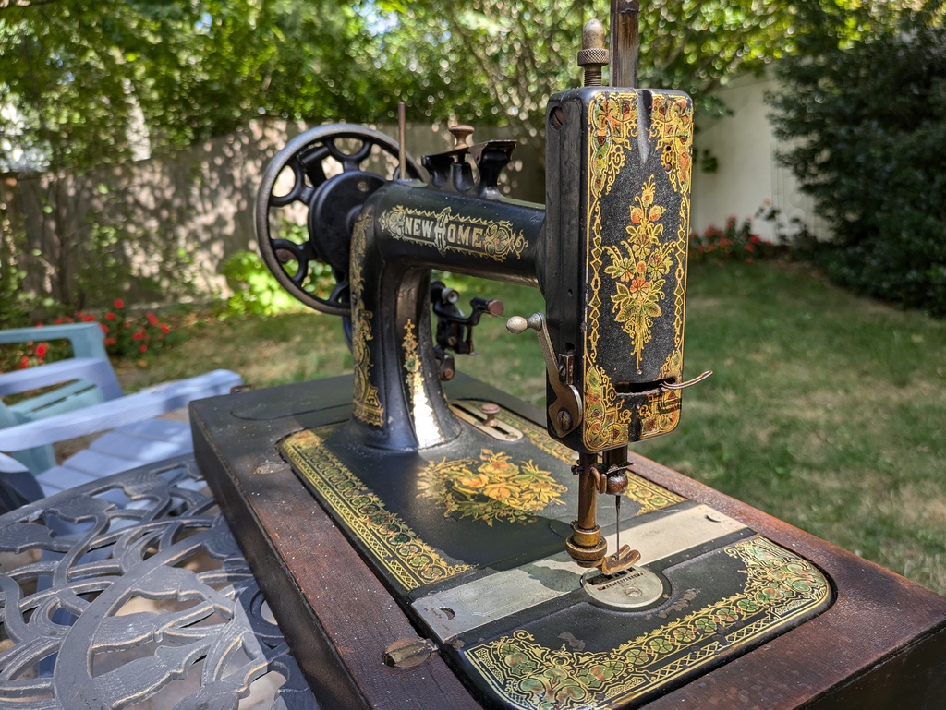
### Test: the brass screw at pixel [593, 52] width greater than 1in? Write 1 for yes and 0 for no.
0

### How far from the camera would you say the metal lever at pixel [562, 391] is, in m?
Looks like 0.400m.

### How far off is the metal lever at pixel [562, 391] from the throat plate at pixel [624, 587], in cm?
Around 8.7cm, point to point.

